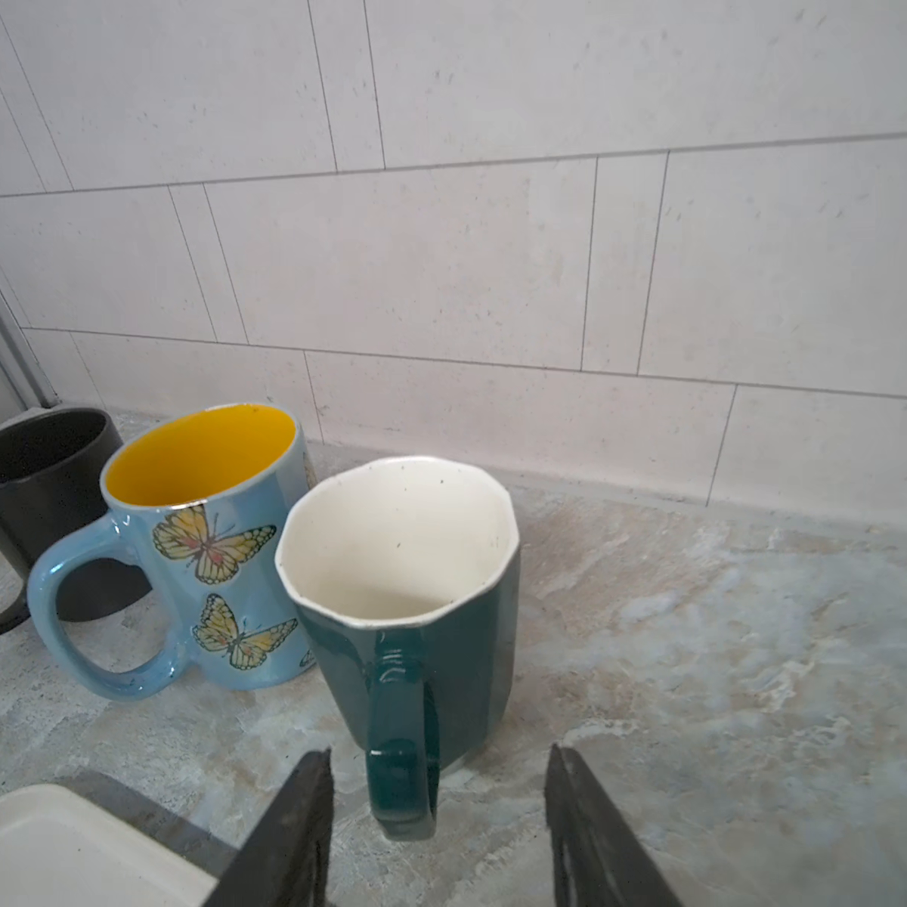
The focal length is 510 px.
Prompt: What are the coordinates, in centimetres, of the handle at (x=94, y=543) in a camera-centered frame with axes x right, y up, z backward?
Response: (-13.8, -2.0, -20.5)

